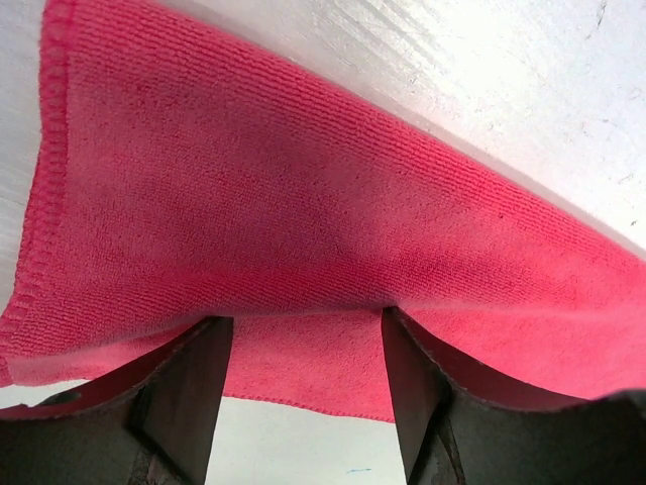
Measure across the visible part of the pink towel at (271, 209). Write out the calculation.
Real size ~ 19.9 cm
Endpoints: (33, 188), (611, 241)
Size in the image = sqrt((611 - 33)**2 + (241 - 188)**2) = 580 px
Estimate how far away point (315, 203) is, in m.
0.123
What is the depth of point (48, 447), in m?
0.048
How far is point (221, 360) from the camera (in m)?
0.128
